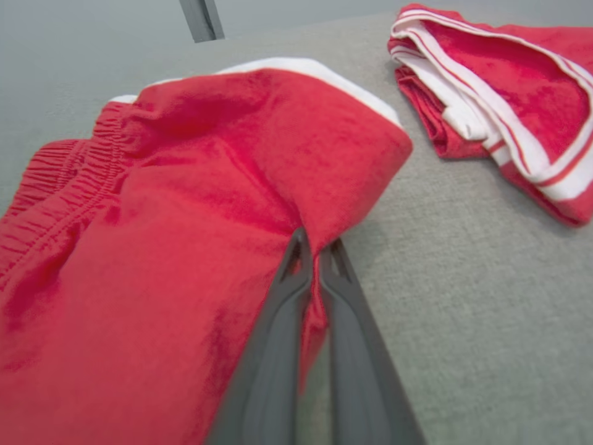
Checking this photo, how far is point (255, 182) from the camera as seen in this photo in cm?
12.0

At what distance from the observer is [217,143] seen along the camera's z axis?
5.00 inches

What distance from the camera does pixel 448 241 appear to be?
0.133 m

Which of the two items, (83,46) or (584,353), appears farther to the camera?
(83,46)

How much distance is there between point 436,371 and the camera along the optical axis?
0.105 meters

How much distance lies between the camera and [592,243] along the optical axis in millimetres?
125

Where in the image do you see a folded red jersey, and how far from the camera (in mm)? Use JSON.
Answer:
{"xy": [543, 93], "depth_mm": 154}

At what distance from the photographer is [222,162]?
126mm

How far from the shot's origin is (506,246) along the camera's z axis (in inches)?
5.08

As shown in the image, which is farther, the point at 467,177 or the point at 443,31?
the point at 443,31

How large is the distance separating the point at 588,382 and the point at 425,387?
0.191ft

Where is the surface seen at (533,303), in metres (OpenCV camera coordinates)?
(0.096, 0.033, 0.114)

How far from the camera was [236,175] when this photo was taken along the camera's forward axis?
12.3 centimetres

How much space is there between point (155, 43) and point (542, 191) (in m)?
0.713

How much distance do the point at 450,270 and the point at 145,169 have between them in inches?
5.38

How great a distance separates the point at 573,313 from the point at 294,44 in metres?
0.300

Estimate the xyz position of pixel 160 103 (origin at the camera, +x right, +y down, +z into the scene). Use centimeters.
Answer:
(-5.4, -4.7, 12.3)

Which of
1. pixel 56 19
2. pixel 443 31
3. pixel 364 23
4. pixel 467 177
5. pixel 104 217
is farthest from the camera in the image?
pixel 56 19
